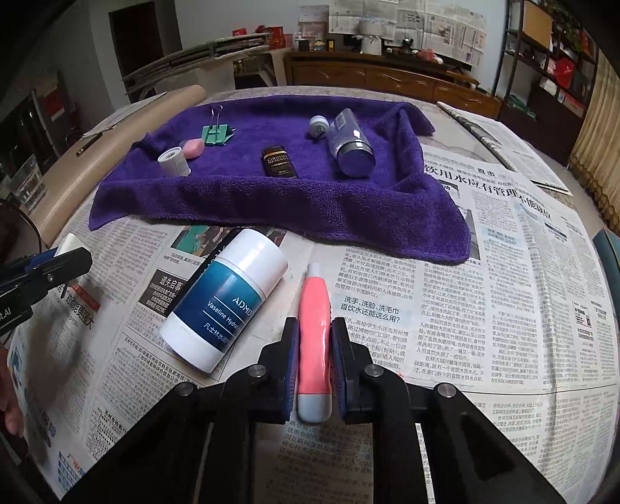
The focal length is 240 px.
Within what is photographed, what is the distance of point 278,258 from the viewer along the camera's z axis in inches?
4.81

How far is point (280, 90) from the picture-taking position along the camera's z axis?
16.18 inches

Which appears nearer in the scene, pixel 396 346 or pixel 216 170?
pixel 396 346

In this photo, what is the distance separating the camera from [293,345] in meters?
0.090

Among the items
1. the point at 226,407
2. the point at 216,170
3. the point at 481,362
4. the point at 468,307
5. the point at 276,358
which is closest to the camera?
the point at 226,407

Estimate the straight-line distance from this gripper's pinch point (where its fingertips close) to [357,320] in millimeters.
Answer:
23

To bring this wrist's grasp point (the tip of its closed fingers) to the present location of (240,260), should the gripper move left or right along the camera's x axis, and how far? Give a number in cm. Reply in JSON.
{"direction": "left", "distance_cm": 3.7}

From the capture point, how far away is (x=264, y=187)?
147 mm

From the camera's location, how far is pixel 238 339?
126mm

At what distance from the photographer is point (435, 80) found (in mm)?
1264

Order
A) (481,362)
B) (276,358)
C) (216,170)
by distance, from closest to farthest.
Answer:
(276,358)
(481,362)
(216,170)

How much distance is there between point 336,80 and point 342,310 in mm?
2077

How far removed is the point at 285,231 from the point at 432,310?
113 millimetres

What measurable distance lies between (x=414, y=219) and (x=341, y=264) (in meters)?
0.055

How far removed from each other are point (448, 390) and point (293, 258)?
0.120 meters

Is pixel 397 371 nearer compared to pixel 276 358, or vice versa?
pixel 276 358

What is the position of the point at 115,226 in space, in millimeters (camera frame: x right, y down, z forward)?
(-215, -41, 188)

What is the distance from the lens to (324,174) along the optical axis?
0.201 m

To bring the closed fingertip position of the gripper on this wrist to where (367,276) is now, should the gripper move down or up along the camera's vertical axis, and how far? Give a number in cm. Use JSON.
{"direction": "up", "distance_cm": 2.9}

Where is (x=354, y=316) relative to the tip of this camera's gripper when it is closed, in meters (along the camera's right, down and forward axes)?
(0.022, -0.007, 0.003)

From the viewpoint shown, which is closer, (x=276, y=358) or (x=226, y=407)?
(x=226, y=407)

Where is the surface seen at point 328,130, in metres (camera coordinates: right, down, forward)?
(0.015, -0.145, 0.228)

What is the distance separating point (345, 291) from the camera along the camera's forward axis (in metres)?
0.141

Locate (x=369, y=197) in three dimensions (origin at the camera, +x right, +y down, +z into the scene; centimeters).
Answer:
(3.3, -4.1, 13.7)

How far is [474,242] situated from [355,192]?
109mm

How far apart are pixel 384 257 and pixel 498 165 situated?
0.784 feet

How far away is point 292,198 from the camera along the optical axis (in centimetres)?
14.7
